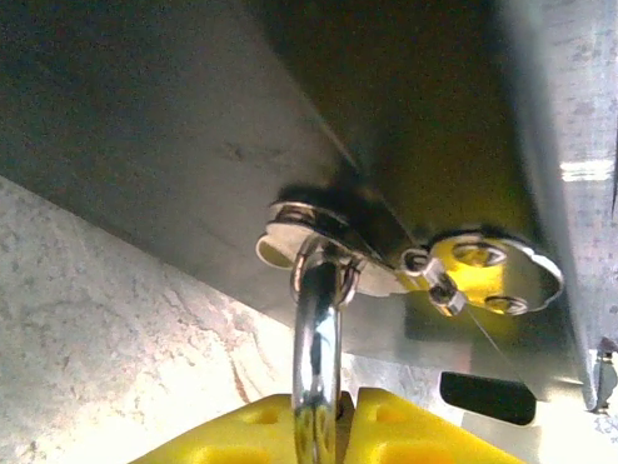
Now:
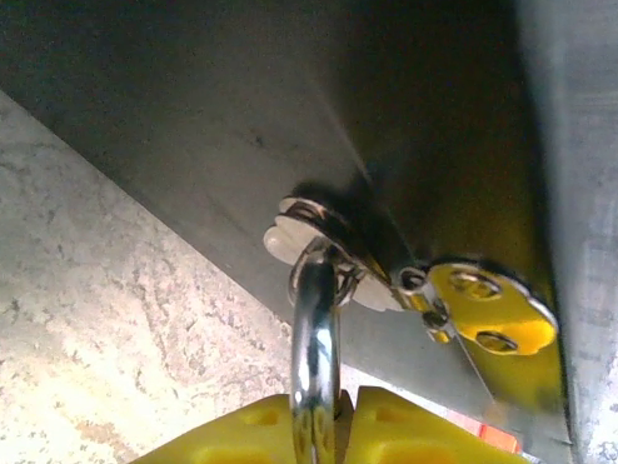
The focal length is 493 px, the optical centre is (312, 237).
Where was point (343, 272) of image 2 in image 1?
on the gripper
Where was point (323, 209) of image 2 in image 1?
moved
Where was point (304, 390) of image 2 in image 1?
moved
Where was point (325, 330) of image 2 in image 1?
moved
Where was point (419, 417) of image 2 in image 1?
on the gripper
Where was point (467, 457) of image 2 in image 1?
on the gripper
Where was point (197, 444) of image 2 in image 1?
on the gripper
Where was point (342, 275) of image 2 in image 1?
on the gripper
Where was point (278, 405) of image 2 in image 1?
on the gripper
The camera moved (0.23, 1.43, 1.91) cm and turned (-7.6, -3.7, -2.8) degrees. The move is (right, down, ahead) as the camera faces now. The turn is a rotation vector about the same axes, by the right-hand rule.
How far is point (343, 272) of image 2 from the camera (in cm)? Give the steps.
Same point in image 1: it moves with the camera, so can't triangulate
Depth: about 7.1 cm
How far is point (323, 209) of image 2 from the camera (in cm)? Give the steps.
Same point in image 1: it moved, so can't triangulate
Depth: about 6.8 cm
